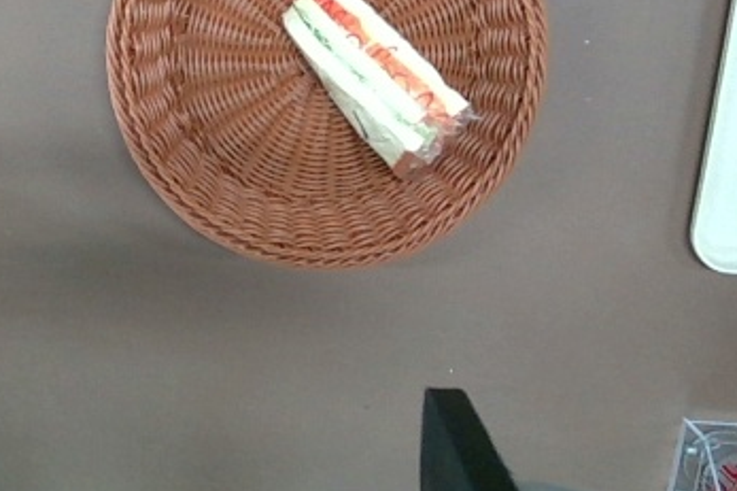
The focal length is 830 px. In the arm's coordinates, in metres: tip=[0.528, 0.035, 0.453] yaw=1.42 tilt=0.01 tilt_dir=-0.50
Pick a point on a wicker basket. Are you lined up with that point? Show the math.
Wicker basket: pixel (198, 105)
Spot straight below the gripper: (229, 103)
Offset right in the image: about -0.022 m
Offset up in the image: about -0.001 m
Image right, in the arm's axes = (cos(yaw), sin(yaw)) = (cos(1.42), sin(1.42)) = (0.150, 0.989)
Image up, in the arm's axes = (-sin(yaw), cos(yaw)) = (-0.989, 0.150)
Move = offset right * image right + offset up * image up = -0.022 * (0.150, 0.989) + (-0.001) * (-0.989, 0.150) = (-0.002, -0.022) m
New position = tip + move = (0.528, 0.035) + (-0.002, -0.022) = (0.526, 0.013) m
Distance to move = sqrt((-0.002)^2 + (-0.022)^2) = 0.022 m
Lined up (within 0.02 m)? 0.022 >= 0.02, so no
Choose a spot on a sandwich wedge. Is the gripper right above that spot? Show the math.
Sandwich wedge: pixel (376, 71)
Spot straight below the gripper: (229, 103)
Offset right in the image: about 0.093 m
Offset up in the image: about 0.030 m
Image right, in the arm's axes = (cos(yaw), sin(yaw)) = (cos(1.42), sin(1.42)) = (0.150, 0.989)
Image up, in the arm's axes = (-sin(yaw), cos(yaw)) = (-0.989, 0.150)
Move = offset right * image right + offset up * image up = 0.093 * (0.150, 0.989) + 0.030 * (-0.989, 0.150) = (-0.016, 0.096) m
New position = tip + move = (0.528, 0.035) + (-0.016, 0.096) = (0.512, 0.131) m
Distance to move = sqrt((-0.016)^2 + 0.096^2) = 0.097 m
Lined up (within 0.02 m)? 0.097 >= 0.02, so no
